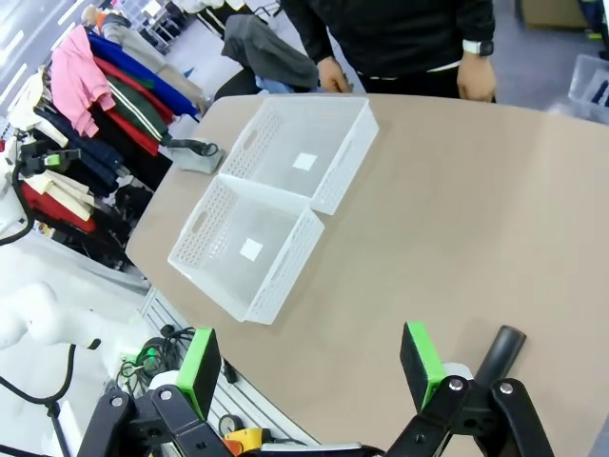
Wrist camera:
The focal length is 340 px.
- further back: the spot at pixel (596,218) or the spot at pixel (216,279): spot at pixel (216,279)
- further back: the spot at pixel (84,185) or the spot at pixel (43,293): spot at pixel (84,185)
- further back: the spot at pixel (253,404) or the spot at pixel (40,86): spot at pixel (40,86)
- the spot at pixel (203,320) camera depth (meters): 0.662
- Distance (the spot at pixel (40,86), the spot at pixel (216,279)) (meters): 1.683
